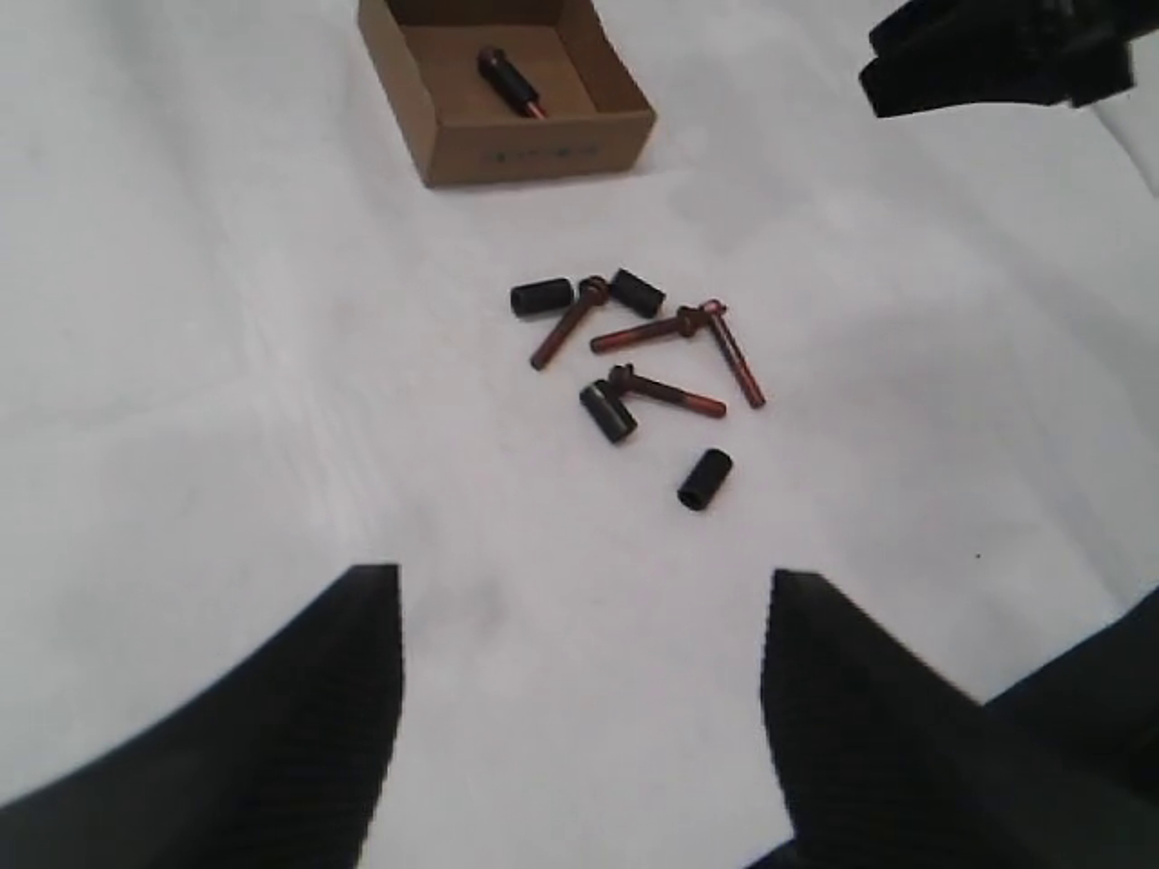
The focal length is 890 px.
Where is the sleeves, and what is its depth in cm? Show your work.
Pixel: (705, 478)
Edges: (687, 507), (724, 451)
Apparent size = sqrt((724 - 687)^2 + (507 - 451)^2) = 67 px
Physical size ≈ 3.7 cm
Distance from the camera = focal length * physical size / apparent size = 890 * 3.7 / 67 = 49.1 cm
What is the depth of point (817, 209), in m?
0.630
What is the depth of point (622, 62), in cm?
57.7
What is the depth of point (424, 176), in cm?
52.8
